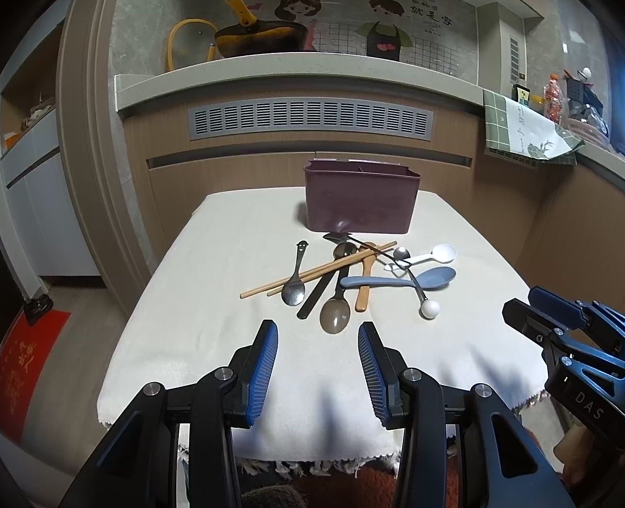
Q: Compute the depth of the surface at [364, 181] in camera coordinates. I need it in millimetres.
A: 356 millimetres
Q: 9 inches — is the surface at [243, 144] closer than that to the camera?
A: no
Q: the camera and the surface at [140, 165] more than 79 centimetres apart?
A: no
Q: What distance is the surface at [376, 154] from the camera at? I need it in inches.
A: 22.0 inches
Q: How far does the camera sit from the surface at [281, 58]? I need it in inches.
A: 15.6 inches
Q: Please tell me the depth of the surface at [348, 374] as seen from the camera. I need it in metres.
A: 0.205 metres
